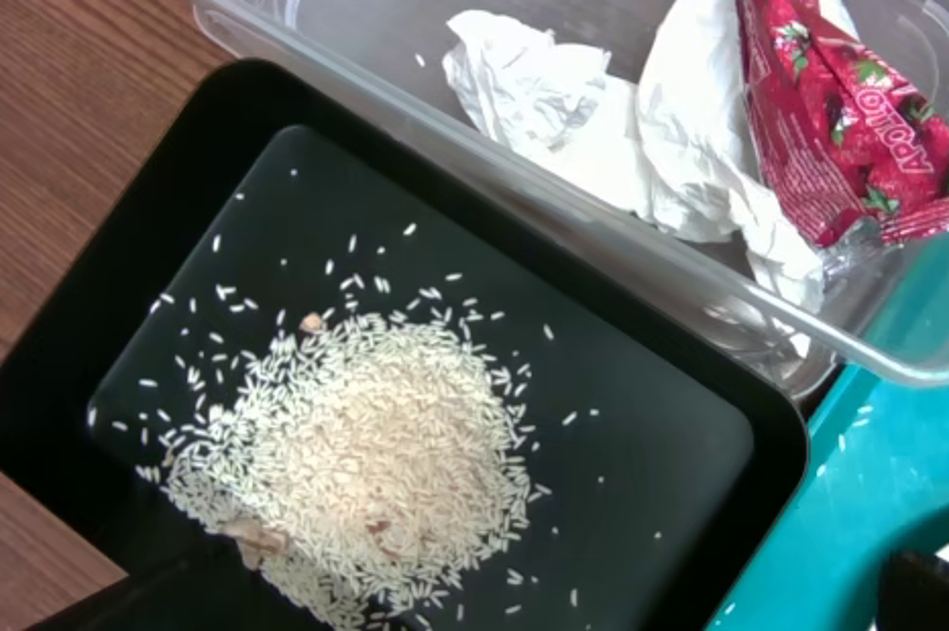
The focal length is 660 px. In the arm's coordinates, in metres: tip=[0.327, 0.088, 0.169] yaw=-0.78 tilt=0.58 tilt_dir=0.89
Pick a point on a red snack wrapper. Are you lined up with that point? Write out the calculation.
Red snack wrapper: at (864, 157)
Where the gripper would land: (593, 476)
Offset right in the image ≈ 0.087 m
Offset up in the image ≈ 0.106 m
Image right, in the arm's axes = (cos(yaw), sin(yaw)) = (cos(-0.78), sin(-0.78)) = (0.711, -0.703)
Image up, in the arm's axes = (-sin(yaw), cos(yaw)) = (0.703, 0.711)
Move = offset right × image right + offset up × image up = 0.087 × (0.711, -0.703) + 0.106 × (0.703, 0.711) = (0.136, 0.014) m
Target = tip + move = (0.327, 0.088) + (0.136, 0.014) = (0.463, 0.102) m
Length of the move = √(0.136² + 0.014²) = 0.137 m
Lined up (within 0.02 m)? 0.137 ≥ 0.02, so no
